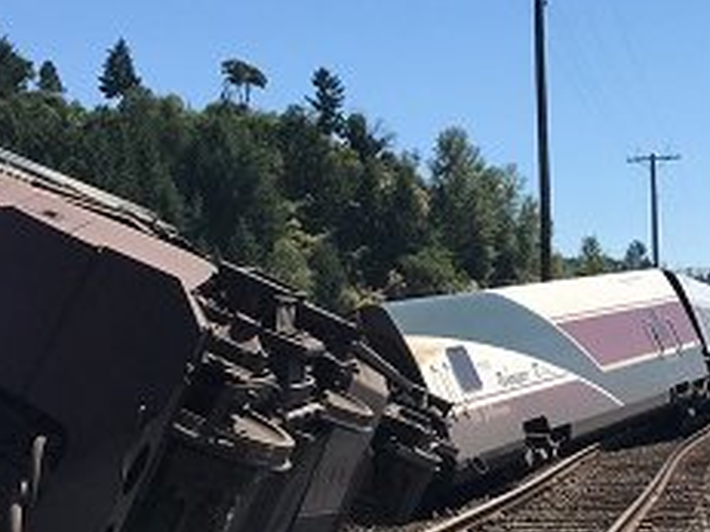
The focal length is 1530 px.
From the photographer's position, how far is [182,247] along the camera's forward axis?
10.1m

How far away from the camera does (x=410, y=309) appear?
61.9 feet

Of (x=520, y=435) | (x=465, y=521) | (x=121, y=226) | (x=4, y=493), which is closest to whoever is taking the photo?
(x=4, y=493)

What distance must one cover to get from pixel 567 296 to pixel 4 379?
50.6ft

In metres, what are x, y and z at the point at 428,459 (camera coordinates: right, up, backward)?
(0.67, -1.75, -13.73)

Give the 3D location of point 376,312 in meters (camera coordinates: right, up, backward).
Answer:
(0.25, -0.52, -16.92)

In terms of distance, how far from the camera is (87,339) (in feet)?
24.5

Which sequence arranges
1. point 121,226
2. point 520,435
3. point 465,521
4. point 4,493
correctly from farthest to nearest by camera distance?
point 520,435, point 465,521, point 121,226, point 4,493

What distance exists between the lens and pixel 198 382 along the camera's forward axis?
26.6 feet

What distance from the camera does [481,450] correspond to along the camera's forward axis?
16.3m

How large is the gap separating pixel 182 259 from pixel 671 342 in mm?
19300

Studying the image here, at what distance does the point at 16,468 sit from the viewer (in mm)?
7392

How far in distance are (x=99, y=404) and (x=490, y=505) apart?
8765 millimetres

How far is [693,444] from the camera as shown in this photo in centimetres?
2574

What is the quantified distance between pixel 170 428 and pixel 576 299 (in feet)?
49.7

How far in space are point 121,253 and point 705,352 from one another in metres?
23.7

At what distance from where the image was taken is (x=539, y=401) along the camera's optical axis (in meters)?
19.1

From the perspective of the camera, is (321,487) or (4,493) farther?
(321,487)

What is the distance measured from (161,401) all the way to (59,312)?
2.18ft

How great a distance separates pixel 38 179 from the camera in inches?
388

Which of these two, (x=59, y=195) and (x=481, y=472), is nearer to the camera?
(x=59, y=195)

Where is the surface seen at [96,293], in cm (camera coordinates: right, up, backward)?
(-125, -14, -752)

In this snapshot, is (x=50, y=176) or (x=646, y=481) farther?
(x=646, y=481)
